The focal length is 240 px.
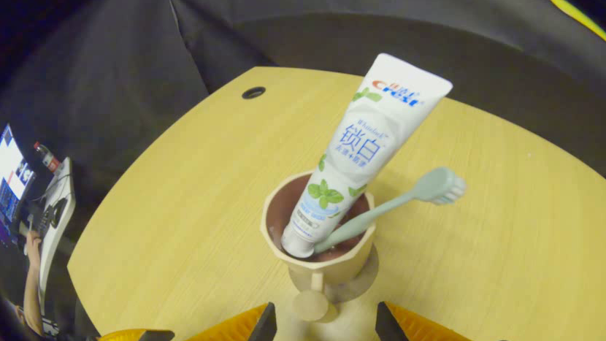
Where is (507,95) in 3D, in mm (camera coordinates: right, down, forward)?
(382, -195, 302)

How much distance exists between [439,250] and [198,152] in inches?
17.22

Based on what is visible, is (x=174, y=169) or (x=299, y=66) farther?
(x=299, y=66)

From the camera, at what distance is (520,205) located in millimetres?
221

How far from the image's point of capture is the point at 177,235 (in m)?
0.302

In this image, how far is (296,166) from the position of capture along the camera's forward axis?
343 mm

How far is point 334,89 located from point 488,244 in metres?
0.440

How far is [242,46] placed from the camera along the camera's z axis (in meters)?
0.613

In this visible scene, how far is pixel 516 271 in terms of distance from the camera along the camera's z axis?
16.5 centimetres

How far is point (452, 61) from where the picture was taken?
33.6 cm

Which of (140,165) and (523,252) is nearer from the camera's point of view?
(523,252)

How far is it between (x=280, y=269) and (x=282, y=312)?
5.6cm

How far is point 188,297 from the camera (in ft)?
0.768

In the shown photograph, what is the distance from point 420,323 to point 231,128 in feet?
1.518

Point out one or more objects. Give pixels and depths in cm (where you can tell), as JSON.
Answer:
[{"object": "table", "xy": [516, 231], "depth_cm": 19.9}, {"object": "cup", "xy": [326, 267]}, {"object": "pale green toothbrush", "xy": [436, 185]}, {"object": "toothpaste tube", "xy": [363, 150]}]

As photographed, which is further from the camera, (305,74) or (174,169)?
(305,74)

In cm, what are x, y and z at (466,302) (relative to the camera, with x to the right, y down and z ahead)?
(17.4, 15.3, 16.4)

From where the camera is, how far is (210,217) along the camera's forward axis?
311 mm
